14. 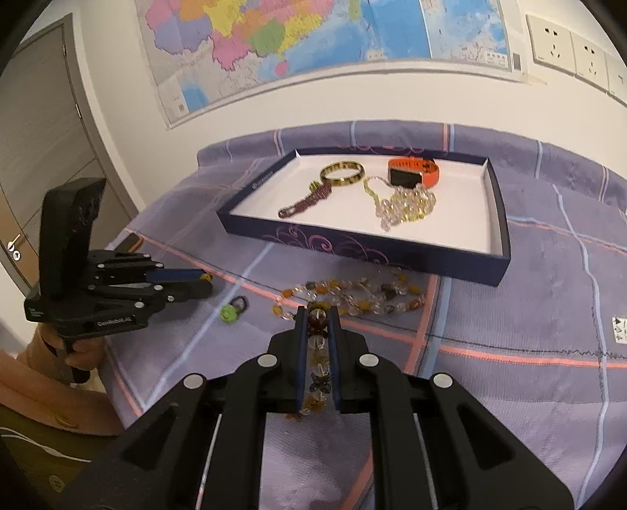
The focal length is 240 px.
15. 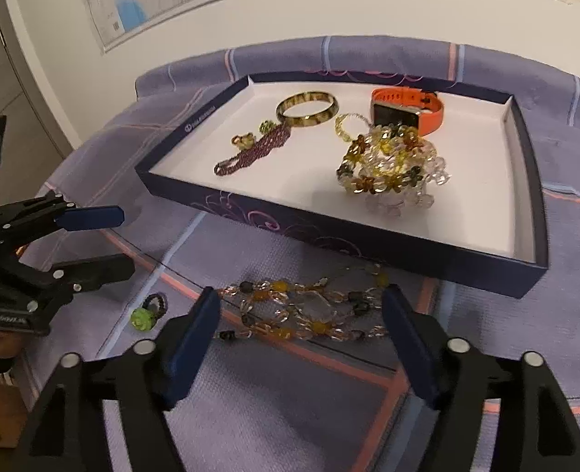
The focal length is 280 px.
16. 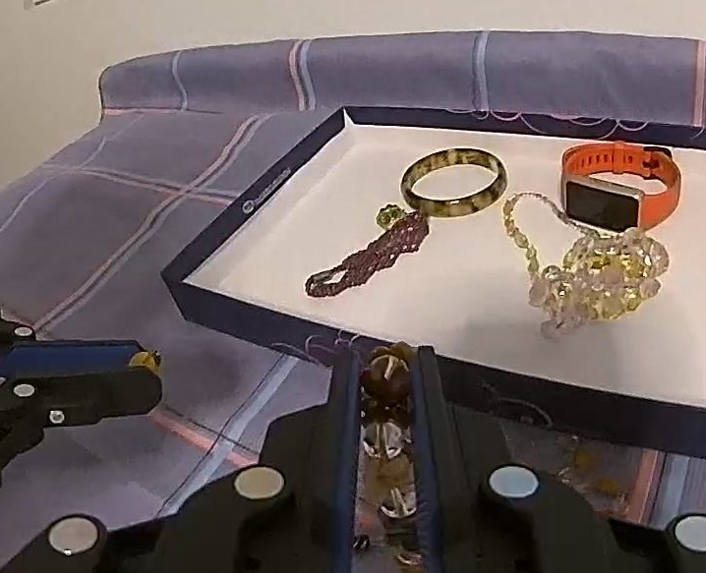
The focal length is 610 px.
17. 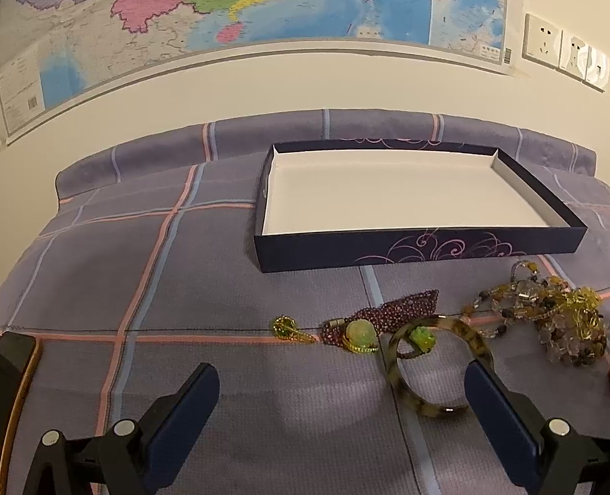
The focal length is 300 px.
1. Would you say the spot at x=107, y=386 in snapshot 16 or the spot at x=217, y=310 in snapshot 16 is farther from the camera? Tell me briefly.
Probably the spot at x=217, y=310 in snapshot 16.
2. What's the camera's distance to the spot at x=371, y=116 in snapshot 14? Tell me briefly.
It's 37.5 cm away.
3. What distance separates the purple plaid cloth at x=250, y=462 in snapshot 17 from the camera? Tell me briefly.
Roughly 11.2 cm from the viewpoint.
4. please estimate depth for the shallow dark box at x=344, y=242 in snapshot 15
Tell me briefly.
Somewhere near 14.6 cm.
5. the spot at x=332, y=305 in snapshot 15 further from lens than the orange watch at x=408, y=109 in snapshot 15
Nope
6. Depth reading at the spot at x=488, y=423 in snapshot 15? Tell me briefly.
The depth is 8.0 cm.
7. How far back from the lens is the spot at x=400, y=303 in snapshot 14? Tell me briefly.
16.4 cm, roughly.
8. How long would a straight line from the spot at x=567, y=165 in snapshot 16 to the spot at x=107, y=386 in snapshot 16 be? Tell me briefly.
Best guess: 25.3 cm.
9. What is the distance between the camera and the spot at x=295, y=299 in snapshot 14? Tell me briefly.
Somewhere near 19.0 cm.
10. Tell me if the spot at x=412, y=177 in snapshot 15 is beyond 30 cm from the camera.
Nope
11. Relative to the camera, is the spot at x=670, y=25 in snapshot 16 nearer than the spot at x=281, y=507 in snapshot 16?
Nope
